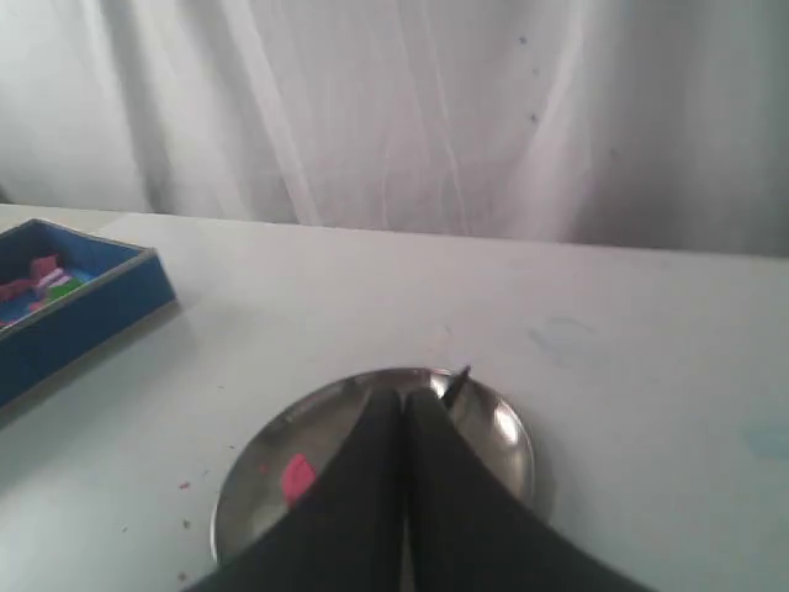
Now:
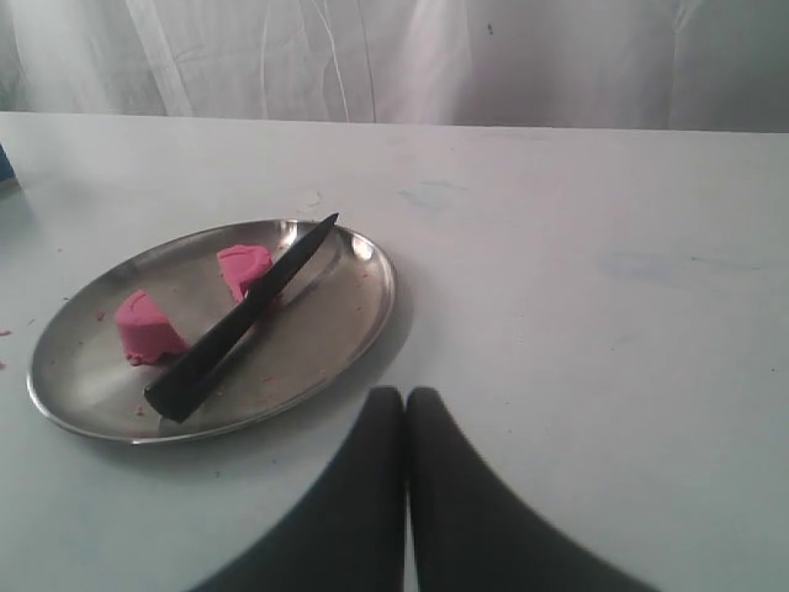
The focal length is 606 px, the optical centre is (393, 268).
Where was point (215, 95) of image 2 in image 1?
[340, 200]
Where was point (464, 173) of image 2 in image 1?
[590, 307]
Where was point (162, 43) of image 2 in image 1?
[293, 155]
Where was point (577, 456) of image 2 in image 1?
out of view
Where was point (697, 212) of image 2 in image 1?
out of view
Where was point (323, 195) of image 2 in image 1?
[452, 330]
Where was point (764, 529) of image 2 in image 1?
out of view
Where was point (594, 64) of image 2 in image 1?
[724, 188]
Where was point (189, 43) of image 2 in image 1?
[318, 156]
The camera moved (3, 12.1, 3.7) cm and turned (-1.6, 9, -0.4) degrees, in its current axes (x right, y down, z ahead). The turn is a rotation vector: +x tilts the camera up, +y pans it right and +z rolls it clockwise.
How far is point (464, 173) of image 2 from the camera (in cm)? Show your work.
Same point in image 1: (590, 307)
Lens distortion: small
With the camera's turn undone = (590, 307) rotated by (1.6, -9, 0.4) degrees = (489, 290)
Disparity in y = 290 - 173 = 117 px
Pixels from centre = 290 - 268 = 22 px
Depth = (focal length · move down - pixels from centre · move ahead) / disparity = (606 · 12.1 - 22 · 3.7) / 117 = (7332.6 - 81.4) / 117 = 7251.2 / 117 = 62.0 cm
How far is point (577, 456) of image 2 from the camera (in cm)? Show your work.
Same point in image 1: out of view, so can't triangulate
Depth ≈ 31.1 cm
